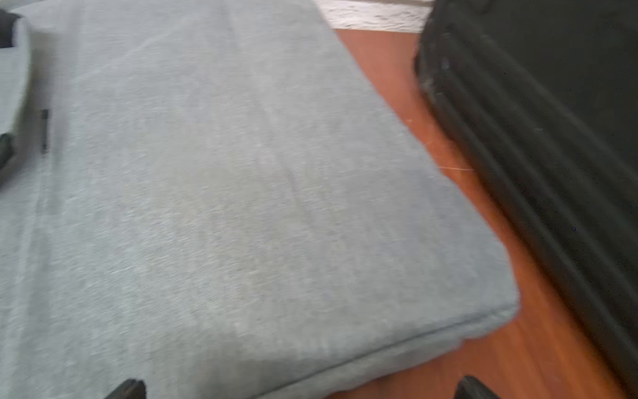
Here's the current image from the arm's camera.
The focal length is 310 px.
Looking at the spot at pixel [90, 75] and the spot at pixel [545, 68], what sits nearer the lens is the spot at pixel [545, 68].
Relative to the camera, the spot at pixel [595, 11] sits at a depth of fifteen centimetres.
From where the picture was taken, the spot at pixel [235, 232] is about fifteen centimetres away.
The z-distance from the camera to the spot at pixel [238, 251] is fifteen centimetres.
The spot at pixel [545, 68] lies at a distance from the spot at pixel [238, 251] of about nineteen centimetres.
